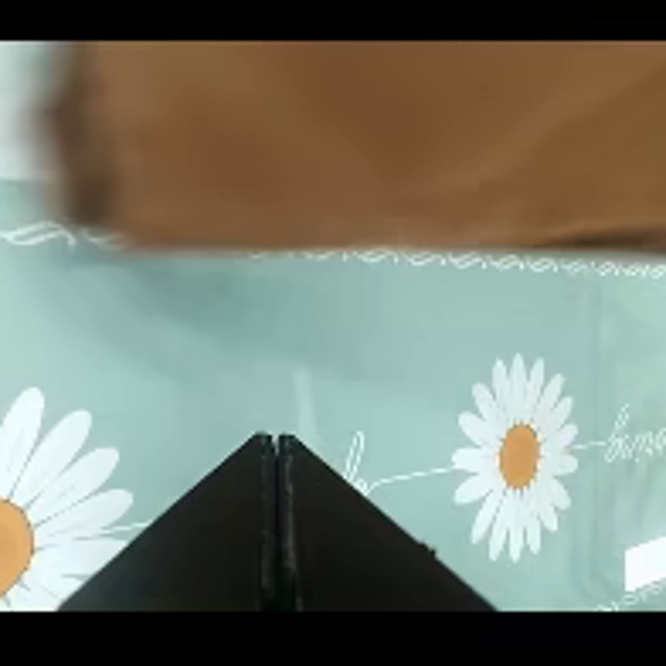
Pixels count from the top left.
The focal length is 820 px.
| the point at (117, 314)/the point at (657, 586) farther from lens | the point at (657, 586) |
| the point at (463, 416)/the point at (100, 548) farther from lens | the point at (463, 416) |
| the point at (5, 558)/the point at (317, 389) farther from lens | the point at (317, 389) |
